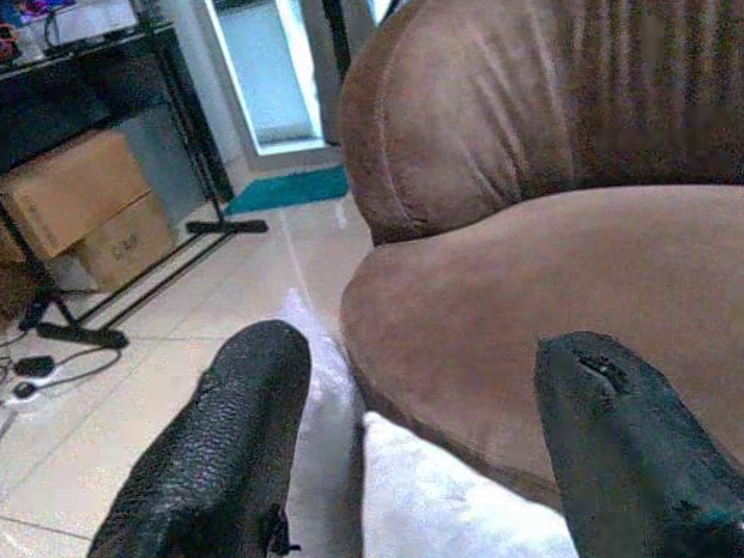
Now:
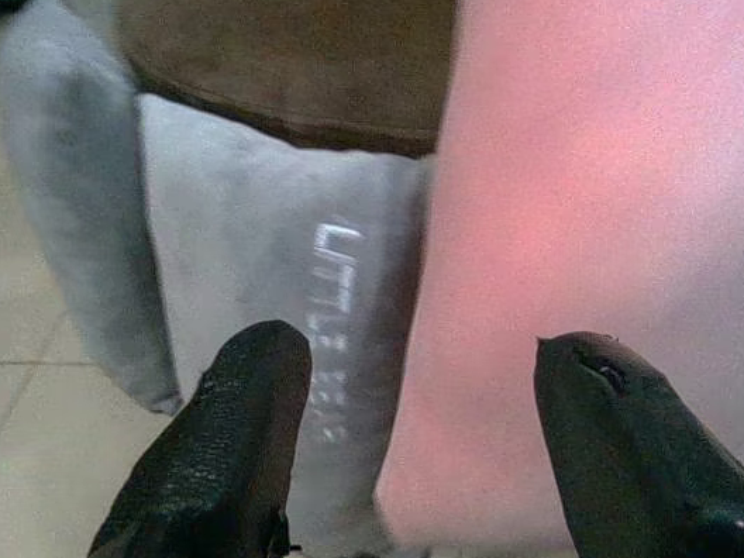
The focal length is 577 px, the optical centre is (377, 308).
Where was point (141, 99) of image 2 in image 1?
[366, 416]
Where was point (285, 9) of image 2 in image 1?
[490, 365]
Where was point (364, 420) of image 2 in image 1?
out of view
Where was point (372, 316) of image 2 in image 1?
out of view
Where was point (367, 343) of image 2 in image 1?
out of view
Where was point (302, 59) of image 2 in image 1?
[503, 413]
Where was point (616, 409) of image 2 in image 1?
on the gripper
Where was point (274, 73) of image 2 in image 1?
[478, 418]
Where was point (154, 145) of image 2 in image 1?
[378, 469]
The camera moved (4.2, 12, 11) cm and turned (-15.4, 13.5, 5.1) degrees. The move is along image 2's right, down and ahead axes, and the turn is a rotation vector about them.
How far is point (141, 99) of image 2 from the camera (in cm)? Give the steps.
Match in image 1: (366, 416)
Lens distortion: small
Corrected for the turn = (366, 416) rotated by (15.4, -13.5, -5.1) degrees = (230, 267)
Shift in y = 267 - 99 = 168 px
Pixels from centre = 267 - 308 = -41 px
Depth = (focal length * move down - pixels from centre * move ahead) / shift = (577 * 12 - (-41) * 11) / 168 = (6924 - (-451)) / 168 = 7375 / 168 = 43.9 cm
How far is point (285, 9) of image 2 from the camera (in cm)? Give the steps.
Match in image 1: (490, 365)
Lens distortion: small
Corrected for the turn = (490, 365) rotated by (15.4, -13.5, -5.1) degrees = (350, 204)
Shift in y = 204 - 9 = 195 px
Pixels from centre = 204 - 308 = -104 px
Depth = (focal length * move down - pixels from centre * move ahead) / shift = (577 * 12 - (-104) * 11) / 195 = (6924 - (-1144)) / 195 = 8068 / 195 = 41.4 cm
